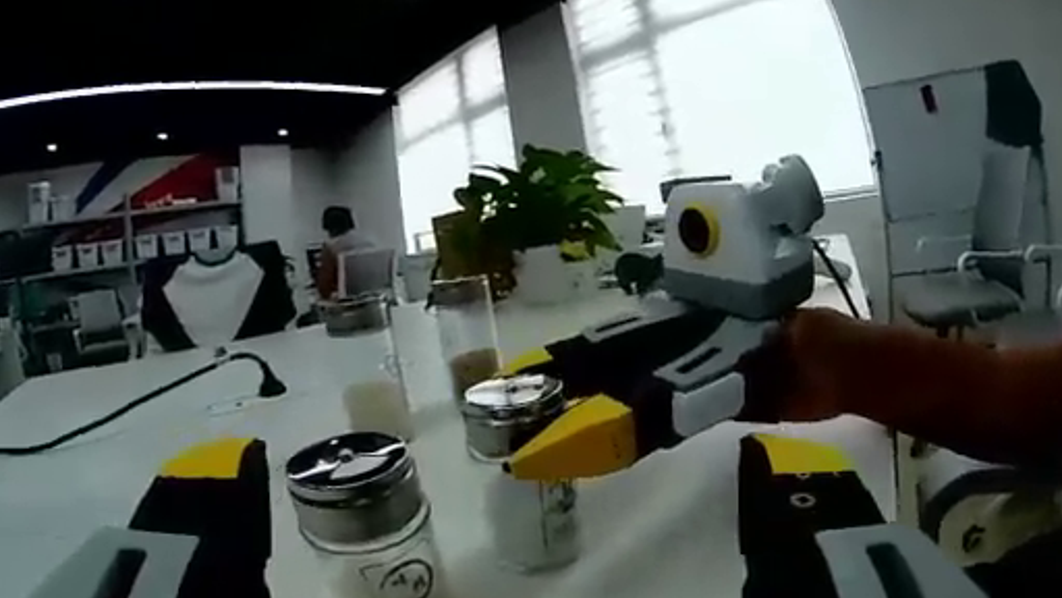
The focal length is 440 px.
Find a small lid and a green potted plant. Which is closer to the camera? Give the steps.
Small lid: at (505, 410), depth ≈ 15.9 cm
Green potted plant: at (532, 214), depth ≈ 97.5 cm
Depths: 15.9 < 97.5
Closer: small lid
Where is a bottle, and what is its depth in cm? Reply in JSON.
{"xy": [361, 505], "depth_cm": 10.6}
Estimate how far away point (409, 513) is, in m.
0.116
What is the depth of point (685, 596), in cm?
12.3
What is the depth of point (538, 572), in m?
0.159
